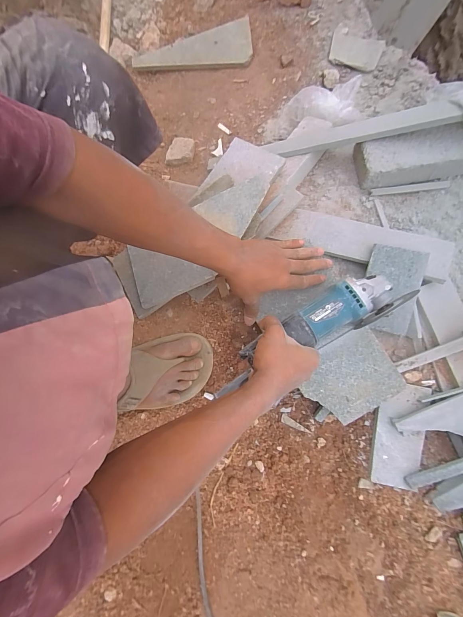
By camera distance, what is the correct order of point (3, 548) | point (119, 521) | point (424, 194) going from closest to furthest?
point (3, 548) < point (119, 521) < point (424, 194)

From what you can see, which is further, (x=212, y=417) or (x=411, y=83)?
(x=411, y=83)

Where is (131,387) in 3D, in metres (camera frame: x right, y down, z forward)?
(-0.162, 0.127, 0.469)

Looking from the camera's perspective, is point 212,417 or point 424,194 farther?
point 424,194

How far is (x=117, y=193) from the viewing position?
0.268m

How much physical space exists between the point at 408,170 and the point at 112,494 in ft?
2.274

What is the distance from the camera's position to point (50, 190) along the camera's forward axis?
248 mm

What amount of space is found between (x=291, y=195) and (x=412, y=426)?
481 millimetres

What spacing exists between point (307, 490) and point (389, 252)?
0.451 metres

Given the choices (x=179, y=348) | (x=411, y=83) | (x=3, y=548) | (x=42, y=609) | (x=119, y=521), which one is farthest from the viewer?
(x=411, y=83)

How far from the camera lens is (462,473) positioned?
475 millimetres

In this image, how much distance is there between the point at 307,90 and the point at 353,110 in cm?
11.3

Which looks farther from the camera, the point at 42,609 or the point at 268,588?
the point at 268,588

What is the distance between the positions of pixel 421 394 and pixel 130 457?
1.686 ft

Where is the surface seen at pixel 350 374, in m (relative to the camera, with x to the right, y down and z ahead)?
(0.199, 0.111, 0.486)

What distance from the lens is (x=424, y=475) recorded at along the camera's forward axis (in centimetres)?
49.5

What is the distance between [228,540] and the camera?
504mm

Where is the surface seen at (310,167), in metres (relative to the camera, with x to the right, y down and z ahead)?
(0.174, -0.310, 0.641)

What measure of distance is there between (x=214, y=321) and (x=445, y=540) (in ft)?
1.831

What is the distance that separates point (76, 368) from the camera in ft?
0.462

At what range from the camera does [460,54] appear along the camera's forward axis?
1142 millimetres

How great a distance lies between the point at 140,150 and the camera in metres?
0.368

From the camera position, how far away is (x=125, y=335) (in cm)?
16.8
